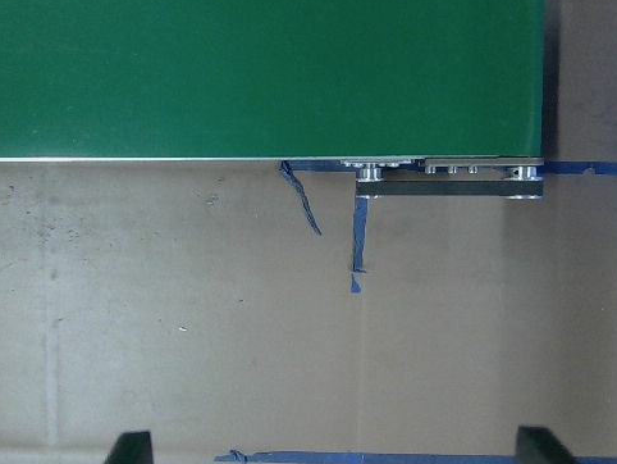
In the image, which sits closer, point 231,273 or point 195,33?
point 195,33

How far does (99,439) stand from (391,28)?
39.1 cm

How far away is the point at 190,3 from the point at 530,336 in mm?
360

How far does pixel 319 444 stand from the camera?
49.0 cm

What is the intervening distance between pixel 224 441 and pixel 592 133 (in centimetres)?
38.2

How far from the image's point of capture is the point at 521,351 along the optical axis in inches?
19.14

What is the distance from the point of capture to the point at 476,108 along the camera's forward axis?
1.308 ft

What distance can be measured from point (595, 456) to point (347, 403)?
20.8 cm

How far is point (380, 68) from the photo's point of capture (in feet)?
1.30

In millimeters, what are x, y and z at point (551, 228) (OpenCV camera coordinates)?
(191, -3, 478)

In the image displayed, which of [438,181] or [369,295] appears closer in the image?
[438,181]

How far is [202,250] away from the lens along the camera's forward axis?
47.3cm

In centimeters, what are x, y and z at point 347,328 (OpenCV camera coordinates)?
(3.1, 7.8, 48.2)

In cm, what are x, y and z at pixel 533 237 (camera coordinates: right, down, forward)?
(17.7, 0.5, 47.8)

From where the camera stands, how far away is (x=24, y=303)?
474 millimetres

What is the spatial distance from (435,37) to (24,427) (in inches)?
17.27

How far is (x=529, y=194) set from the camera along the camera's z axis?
0.40m

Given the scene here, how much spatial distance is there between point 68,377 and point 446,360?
307 millimetres

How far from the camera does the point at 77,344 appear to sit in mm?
478

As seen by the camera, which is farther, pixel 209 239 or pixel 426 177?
pixel 209 239

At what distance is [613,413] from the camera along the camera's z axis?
0.49 m
